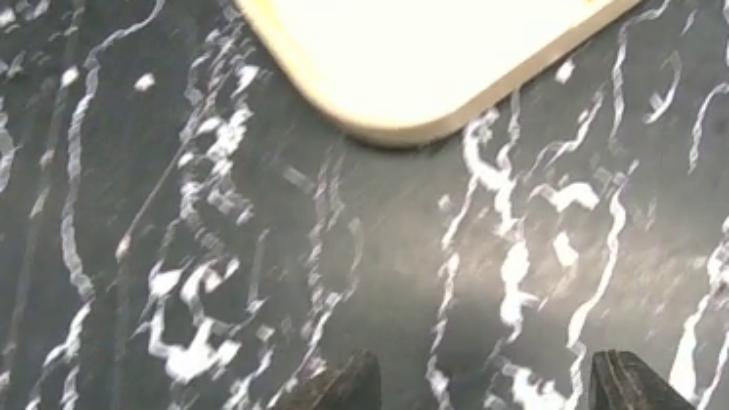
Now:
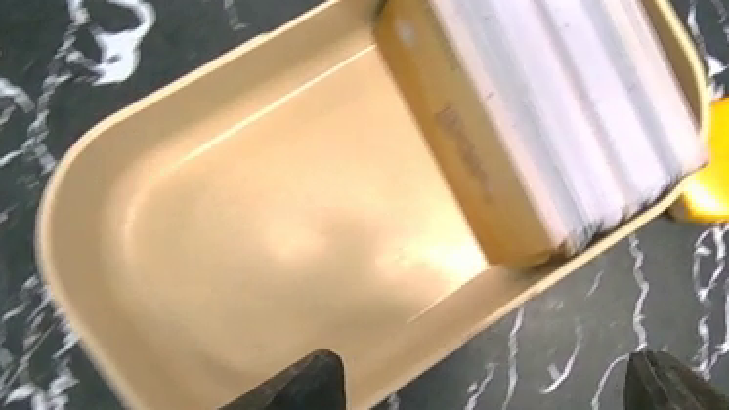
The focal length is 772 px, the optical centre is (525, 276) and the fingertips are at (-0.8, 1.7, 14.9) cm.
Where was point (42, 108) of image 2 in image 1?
out of view
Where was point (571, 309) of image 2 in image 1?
[669, 45]
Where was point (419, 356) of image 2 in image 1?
[531, 70]
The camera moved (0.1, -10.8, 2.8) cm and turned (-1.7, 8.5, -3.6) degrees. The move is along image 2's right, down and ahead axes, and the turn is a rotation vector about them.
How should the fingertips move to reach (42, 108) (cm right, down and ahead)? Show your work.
In image 1: out of view, so can't triangulate
Estimated depth ≈ 23.3 cm
Right of the camera ≈ -14.8 cm
Down from the camera ≈ -5.2 cm
Offset = (right, down, depth) − fingertips = (-14.8, -5.2, 23.3) − (-0.8, 1.7, 14.9) = (-14.0, -6.9, 8.4) cm
Between the fingers? no
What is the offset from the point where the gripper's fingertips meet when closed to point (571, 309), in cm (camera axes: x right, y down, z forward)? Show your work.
In image 1: (669, 45)
Lens distortion: small
Without the rotation = (669, 45) rotated by (1.7, -8.5, 3.6) degrees = (568, 30)
Shift in y = 30 − 309 = -279 px
Pixels from centre = 30 − 276 = -246 px
Depth = (focal length × move down − pixels from centre × move ahead) ÷ shift = (772 × (-10.8) − (-246) × 2.8) ÷ (-279) = (-8337.6 − (-688.8)) ÷ (-279) = -7648.8 ÷ (-279) = 27.4 cm
Right of the camera = (x − centre x) × depth ÷ focal length = (571 − 525) × 27.4 ÷ 772 = 1.6 cm
Down from the camera = (y − centre y) × depth ÷ focal length = (309 − 276) × 27.4 ÷ 772 = 1.2 cm
Offset = (right, down, depth) − fingertips = (1.6, 1.2, 27.4) − (-0.8, 1.7, 14.9) = (2.4, -0.5, 12.5) cm
Between the fingers? no
